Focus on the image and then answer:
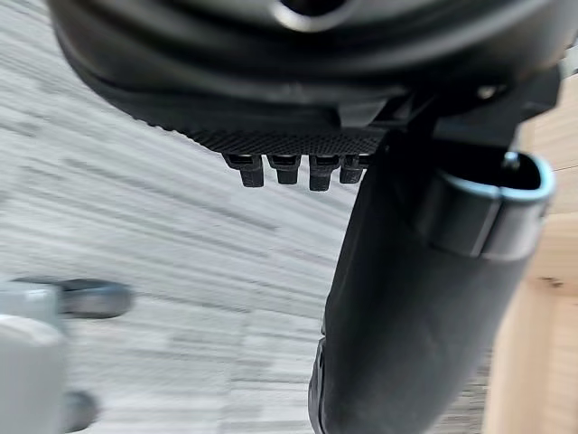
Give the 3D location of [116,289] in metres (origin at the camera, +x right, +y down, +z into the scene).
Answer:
(-0.335, 0.109, 0.492)

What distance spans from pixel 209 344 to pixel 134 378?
0.471 ft

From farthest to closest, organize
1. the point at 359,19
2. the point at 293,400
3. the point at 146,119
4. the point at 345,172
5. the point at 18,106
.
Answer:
the point at 293,400, the point at 18,106, the point at 345,172, the point at 146,119, the point at 359,19

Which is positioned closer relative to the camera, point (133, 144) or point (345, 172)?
point (345, 172)

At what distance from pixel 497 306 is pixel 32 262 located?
62.1cm

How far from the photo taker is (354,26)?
38 millimetres

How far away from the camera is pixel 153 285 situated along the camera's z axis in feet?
1.731

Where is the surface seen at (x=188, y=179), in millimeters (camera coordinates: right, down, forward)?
(-237, -107, 568)

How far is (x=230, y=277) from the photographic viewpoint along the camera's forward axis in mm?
607

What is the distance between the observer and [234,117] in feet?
0.177

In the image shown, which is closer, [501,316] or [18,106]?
[501,316]

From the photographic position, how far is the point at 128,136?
519 millimetres

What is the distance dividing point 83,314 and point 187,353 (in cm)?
20.1

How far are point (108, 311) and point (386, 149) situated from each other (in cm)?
58.0

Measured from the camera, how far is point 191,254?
566 millimetres

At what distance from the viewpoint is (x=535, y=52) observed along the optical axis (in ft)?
0.136

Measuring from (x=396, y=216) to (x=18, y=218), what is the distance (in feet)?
2.022

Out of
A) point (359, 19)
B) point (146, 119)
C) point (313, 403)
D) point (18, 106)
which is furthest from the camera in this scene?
point (18, 106)

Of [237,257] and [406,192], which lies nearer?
[406,192]

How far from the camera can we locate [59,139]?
0.468 metres

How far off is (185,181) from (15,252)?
0.294 metres

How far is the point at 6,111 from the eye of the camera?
434 millimetres

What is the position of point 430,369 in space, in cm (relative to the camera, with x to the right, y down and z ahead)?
(2.8, 3.0, 5.7)
